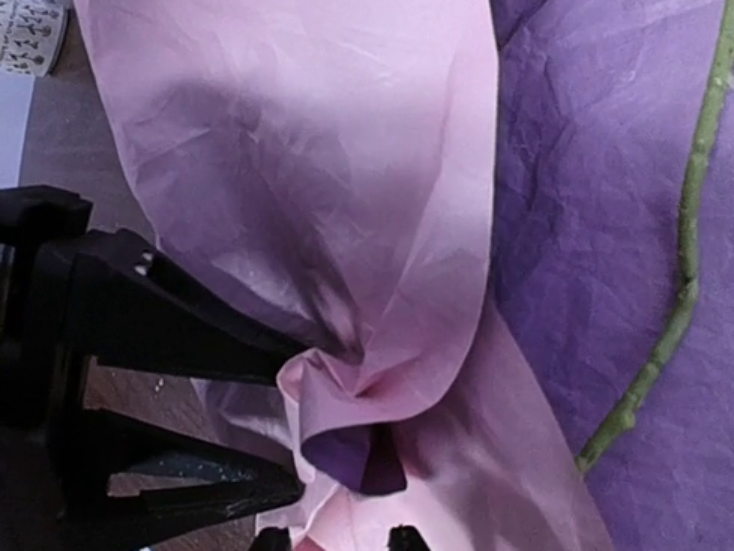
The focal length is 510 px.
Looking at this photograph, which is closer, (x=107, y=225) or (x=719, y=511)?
(x=719, y=511)

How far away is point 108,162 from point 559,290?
303 mm

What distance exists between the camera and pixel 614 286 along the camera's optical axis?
0.11 m

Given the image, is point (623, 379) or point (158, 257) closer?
point (623, 379)

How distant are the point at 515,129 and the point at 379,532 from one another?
123mm

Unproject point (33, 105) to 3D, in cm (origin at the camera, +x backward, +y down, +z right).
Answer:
(-50.2, -20.8, -40.1)

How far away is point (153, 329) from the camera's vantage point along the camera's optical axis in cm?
10.7

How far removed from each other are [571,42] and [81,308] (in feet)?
0.44

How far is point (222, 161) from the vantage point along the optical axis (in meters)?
0.14

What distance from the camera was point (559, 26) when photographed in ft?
0.39

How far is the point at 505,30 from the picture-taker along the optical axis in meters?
0.13

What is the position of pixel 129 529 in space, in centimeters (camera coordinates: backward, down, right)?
(-11.5, 6.9, -6.3)

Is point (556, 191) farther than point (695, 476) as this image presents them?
Yes

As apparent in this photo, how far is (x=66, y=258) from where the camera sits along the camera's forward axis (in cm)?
9.4

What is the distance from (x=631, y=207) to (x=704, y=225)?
0.02 meters

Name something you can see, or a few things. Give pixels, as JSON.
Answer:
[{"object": "paper", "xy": [294, 99]}]

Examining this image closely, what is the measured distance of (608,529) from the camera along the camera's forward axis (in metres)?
0.11

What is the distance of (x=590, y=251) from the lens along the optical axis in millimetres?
117
